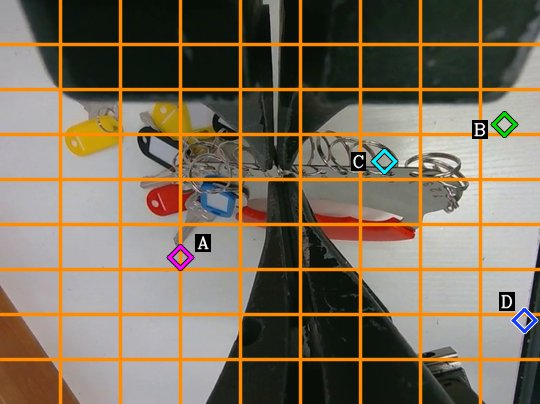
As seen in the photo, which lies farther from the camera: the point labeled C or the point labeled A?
the point labeled A
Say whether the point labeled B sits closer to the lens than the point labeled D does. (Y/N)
Y
